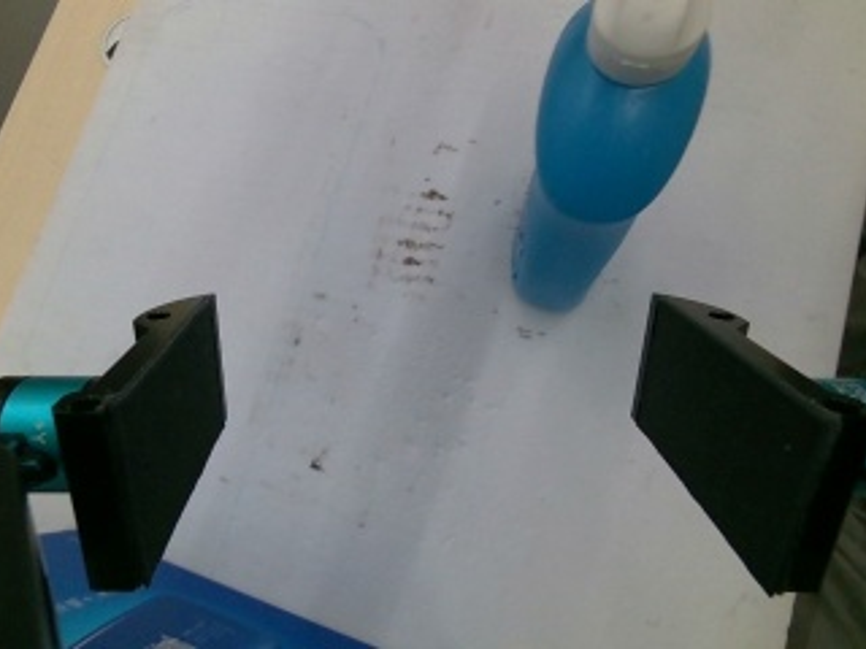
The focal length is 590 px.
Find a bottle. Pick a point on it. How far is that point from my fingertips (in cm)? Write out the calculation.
Where the fingertips would meet: at (431, 334), depth: about 11.2 cm
Bottle: at (629, 74), depth: about 17.5 cm
Forward = object depth - fingertip depth = 17.5 - 11.2 = 6.3 cm
Right of the fingertips: about 6.5 cm
Down from the fingertips: about -7.7 cm
Straight-line distance = sqrt(forward^2 + right^2 + down^2) = sqrt(6.3^2 + 6.5^2 + (-7.7)^2) = 11.9 cm
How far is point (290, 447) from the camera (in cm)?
35.1
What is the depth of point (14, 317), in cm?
40.2
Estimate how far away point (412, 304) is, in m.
0.36
